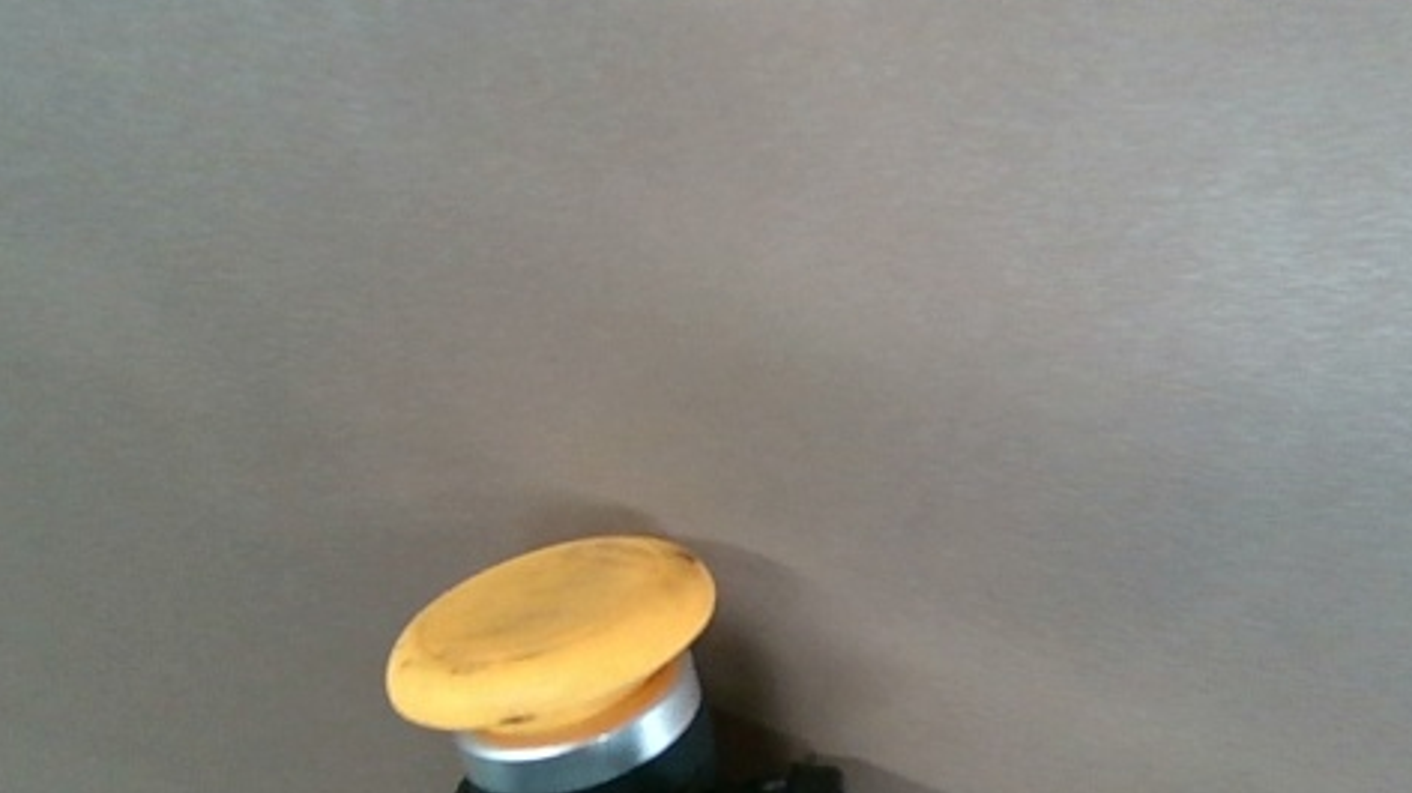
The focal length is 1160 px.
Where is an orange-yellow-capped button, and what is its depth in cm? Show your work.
Position in the image: (551, 638)
Endpoints: (386, 685), (714, 602)
Apparent size = sqrt((714 - 386)^2 + (685 - 602)^2) = 338 px
True size: about 3.7 cm
Depth = focal length * true size / apparent size = 1160 * 3.7 / 338 = 12.7 cm
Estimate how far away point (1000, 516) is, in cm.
14.6
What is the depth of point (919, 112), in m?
0.14
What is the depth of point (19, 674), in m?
0.16
